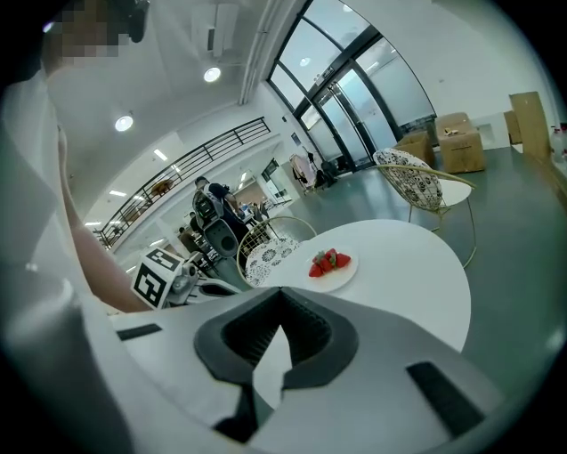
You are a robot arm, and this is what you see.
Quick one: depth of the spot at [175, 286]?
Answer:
Approximately 0.18 m
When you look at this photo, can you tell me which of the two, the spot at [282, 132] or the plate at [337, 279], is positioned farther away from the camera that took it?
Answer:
The spot at [282, 132]
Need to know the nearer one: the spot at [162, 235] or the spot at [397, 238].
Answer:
The spot at [397, 238]
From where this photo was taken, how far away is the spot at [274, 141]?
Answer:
Approximately 4.59 m
